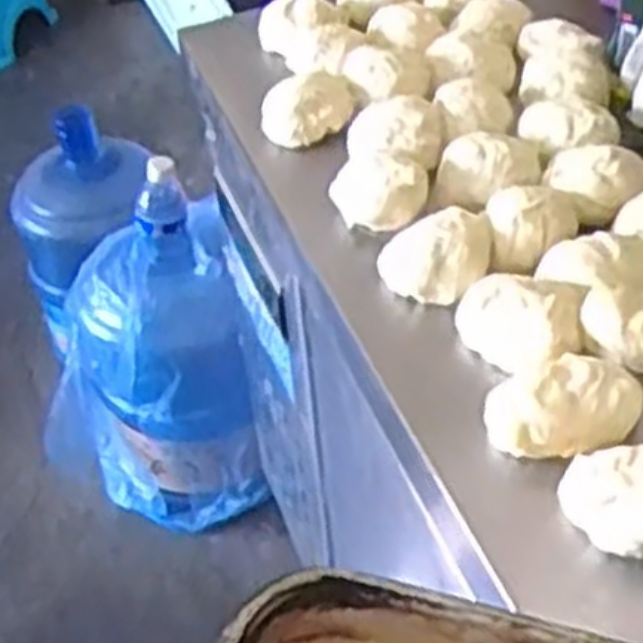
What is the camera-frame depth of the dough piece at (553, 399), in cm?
65.8
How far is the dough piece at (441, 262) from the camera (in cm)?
76.7
